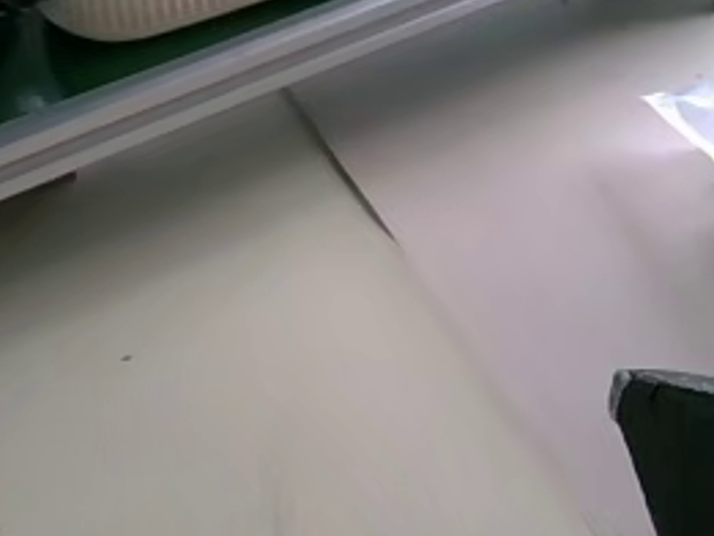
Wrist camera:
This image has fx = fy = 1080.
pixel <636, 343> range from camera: 14.1 inches
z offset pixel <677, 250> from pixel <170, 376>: 2.1 inches
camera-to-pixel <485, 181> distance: 16.4 inches
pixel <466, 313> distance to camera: 14.3 inches
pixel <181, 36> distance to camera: 14.5 inches
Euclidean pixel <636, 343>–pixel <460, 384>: 2.4 inches
